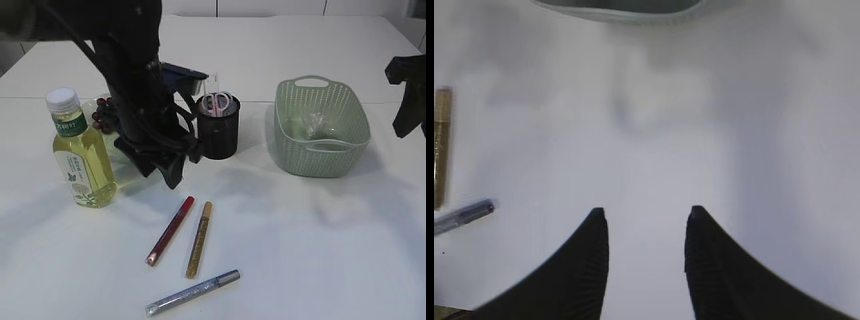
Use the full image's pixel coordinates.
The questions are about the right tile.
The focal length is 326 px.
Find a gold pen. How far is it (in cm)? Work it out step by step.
Pixel: (442, 146)
Opposite edges: (443, 86), (443, 205)
Size in pixels = 205 - 86 = 119 px
Actual size ≈ 12.8 cm
Distance = focal length · actual size / size in pixels = 326 · 12.8 / 119 = 35.1 cm
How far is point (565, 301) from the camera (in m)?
0.065
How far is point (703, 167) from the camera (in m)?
0.312
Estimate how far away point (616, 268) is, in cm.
34.1
